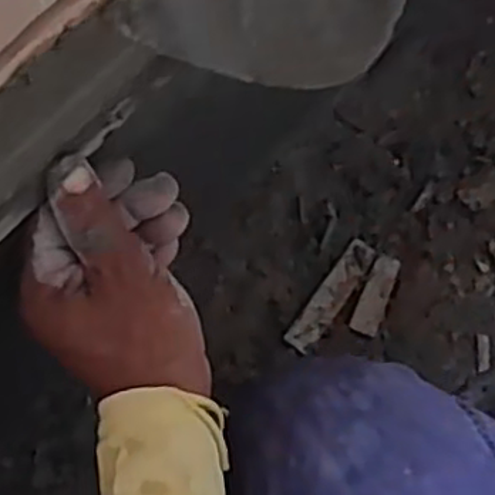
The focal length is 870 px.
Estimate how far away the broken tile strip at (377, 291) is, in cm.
77.6
